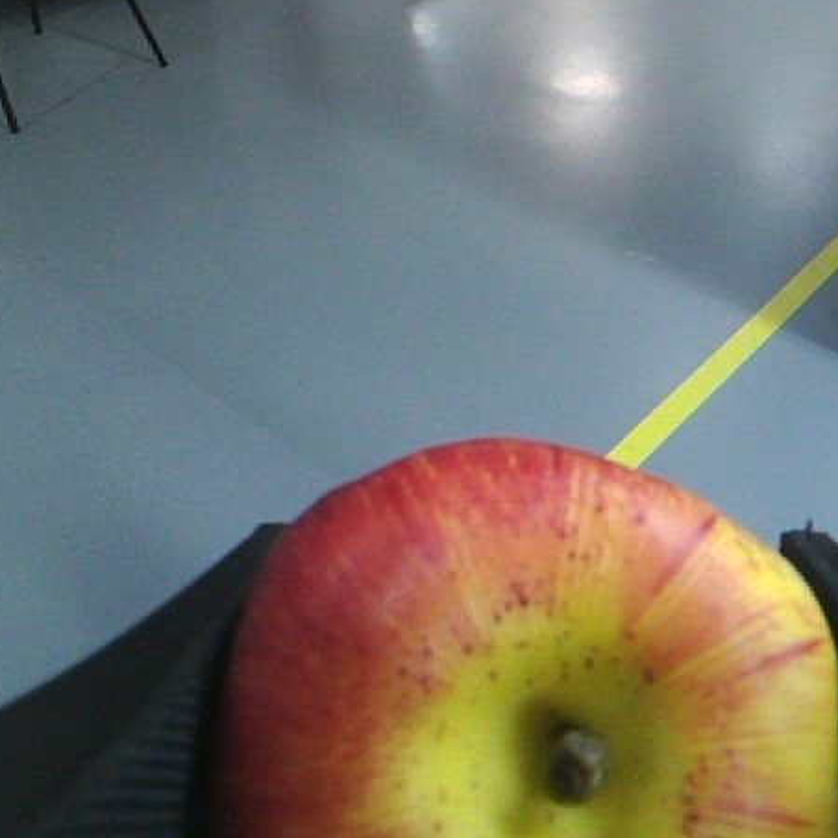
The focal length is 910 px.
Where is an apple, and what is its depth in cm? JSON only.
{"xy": [518, 639], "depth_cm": 9.0}
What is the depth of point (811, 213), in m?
2.092
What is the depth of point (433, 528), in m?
0.092
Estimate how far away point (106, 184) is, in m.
2.175
